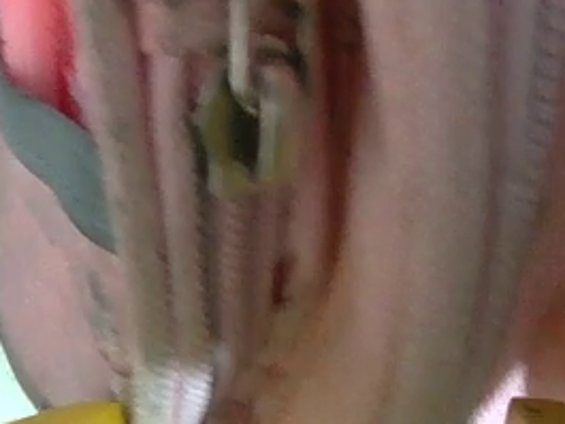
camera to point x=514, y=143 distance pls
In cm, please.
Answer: 6.5 centimetres.
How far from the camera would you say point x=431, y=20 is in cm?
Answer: 5.9 centimetres.
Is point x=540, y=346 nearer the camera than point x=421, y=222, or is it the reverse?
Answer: Point x=421, y=222.
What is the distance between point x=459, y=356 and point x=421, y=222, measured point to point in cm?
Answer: 1.3 centimetres.
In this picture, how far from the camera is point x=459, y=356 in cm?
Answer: 7.2 centimetres.
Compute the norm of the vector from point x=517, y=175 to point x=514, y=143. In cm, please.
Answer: 0.3 centimetres.
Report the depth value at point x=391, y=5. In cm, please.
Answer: 5.9 centimetres.
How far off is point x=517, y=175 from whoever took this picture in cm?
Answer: 6.7 centimetres.
